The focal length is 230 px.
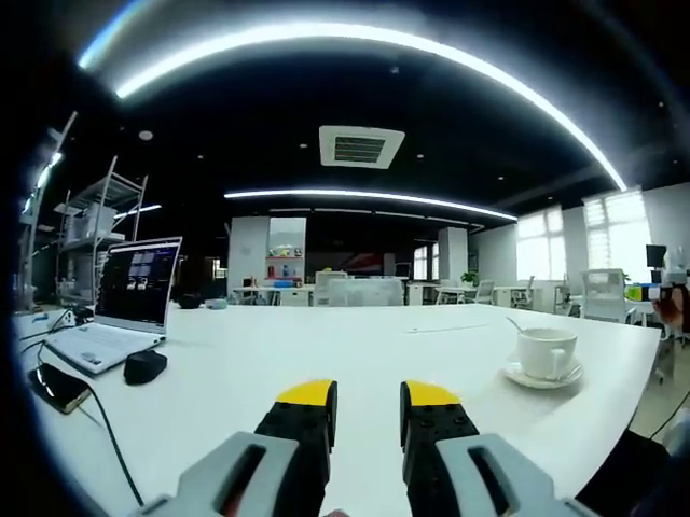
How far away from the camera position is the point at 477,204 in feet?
14.43

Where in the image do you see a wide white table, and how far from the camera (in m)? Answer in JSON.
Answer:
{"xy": [356, 355], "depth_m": 0.429}

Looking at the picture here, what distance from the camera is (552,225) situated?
12.711 feet

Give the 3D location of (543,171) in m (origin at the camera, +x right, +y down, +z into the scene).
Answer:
(2.937, -1.744, 2.479)

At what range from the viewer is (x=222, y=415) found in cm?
18.3

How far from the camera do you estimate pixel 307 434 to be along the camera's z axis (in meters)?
0.07

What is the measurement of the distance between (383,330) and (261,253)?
526.7cm

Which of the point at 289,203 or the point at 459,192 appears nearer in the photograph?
the point at 459,192

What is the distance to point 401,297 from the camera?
1.37 m

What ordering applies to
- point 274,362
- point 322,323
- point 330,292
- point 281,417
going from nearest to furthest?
point 281,417 < point 274,362 < point 322,323 < point 330,292

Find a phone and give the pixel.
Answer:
[59, 388]

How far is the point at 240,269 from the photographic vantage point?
5040 millimetres

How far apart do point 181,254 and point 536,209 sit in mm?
8746

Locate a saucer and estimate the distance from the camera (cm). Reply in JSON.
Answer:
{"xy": [534, 382], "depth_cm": 21.9}

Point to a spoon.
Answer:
(515,325)

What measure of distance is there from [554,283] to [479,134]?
156.24 inches

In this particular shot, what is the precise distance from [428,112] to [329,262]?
4.09 m

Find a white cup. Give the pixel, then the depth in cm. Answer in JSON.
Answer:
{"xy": [546, 352], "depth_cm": 21.6}

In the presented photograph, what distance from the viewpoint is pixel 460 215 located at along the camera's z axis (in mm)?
5395

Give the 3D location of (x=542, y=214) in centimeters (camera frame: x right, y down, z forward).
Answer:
(443.8, -159.1, 411.6)

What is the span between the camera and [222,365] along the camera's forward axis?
0.32m

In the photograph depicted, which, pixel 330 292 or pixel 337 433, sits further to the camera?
pixel 330 292

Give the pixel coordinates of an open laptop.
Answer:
(120,312)
